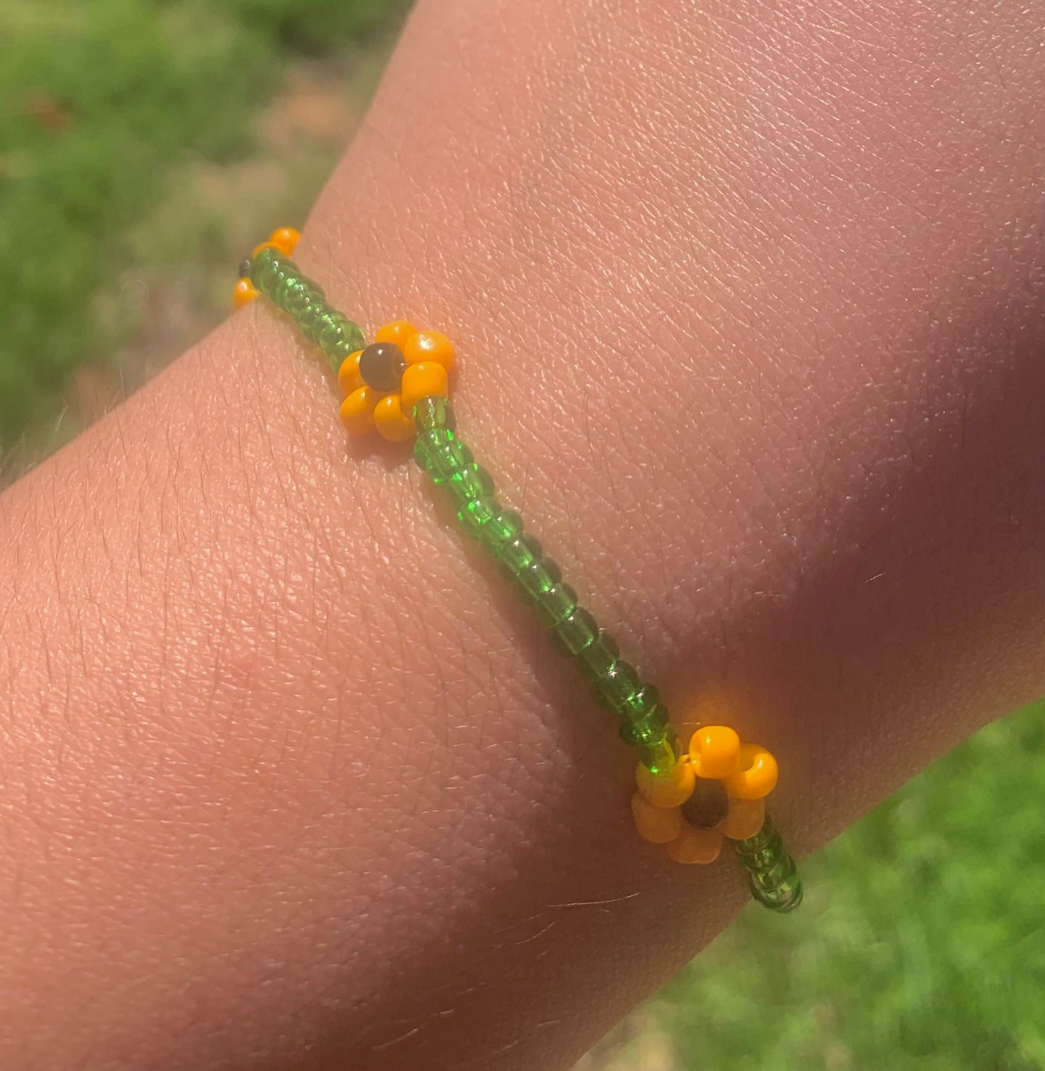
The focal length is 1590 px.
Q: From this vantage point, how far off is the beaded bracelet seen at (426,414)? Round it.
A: Approximately 0.11 m.
